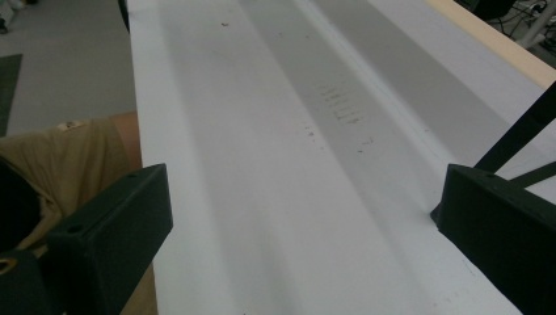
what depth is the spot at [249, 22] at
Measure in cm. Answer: 45.9
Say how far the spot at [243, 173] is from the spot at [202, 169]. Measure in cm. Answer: 4.1
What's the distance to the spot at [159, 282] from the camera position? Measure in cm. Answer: 22.3
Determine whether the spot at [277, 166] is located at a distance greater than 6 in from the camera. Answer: yep
